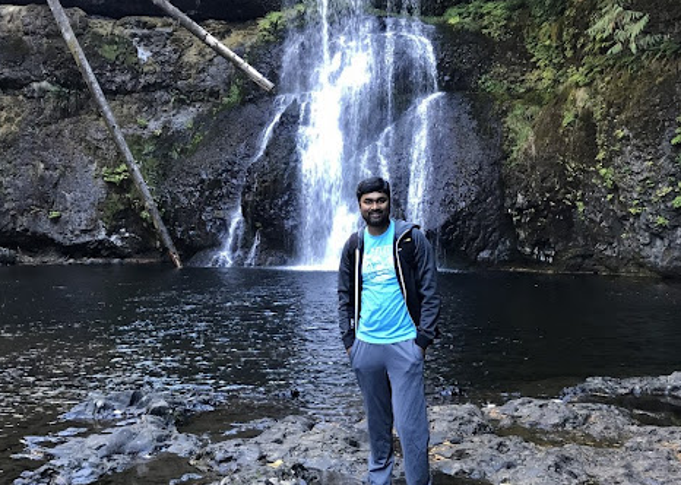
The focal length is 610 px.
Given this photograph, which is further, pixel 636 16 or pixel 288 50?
pixel 288 50

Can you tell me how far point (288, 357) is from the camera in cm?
849

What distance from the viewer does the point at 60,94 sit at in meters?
23.6

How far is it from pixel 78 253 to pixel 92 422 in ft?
58.6

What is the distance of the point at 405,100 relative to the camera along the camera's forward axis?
21.8m

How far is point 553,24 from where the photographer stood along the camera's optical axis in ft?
67.4

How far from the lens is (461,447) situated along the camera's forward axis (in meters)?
4.86

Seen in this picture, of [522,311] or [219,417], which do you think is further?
[522,311]

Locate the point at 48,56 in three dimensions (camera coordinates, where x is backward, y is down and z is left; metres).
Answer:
(-23.39, -7.30, 11.42)

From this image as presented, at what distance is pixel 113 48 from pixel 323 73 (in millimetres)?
8620

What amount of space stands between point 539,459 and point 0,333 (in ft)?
28.6

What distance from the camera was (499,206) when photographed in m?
19.3

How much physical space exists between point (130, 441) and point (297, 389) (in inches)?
94.0

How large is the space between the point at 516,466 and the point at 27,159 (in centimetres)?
2282

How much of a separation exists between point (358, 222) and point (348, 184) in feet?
4.64

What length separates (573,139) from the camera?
18.2m

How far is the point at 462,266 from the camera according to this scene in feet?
62.8

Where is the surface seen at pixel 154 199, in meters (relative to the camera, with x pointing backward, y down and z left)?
(-21.92, -1.57, 6.78)

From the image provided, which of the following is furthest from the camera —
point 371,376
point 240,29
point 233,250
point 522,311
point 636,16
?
point 240,29

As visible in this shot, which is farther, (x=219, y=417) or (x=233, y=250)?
(x=233, y=250)

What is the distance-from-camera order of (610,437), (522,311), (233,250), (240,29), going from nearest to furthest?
(610,437)
(522,311)
(233,250)
(240,29)

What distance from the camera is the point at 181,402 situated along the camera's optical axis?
641 cm

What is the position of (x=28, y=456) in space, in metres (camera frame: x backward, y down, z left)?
(-4.81, 1.72, 2.50)
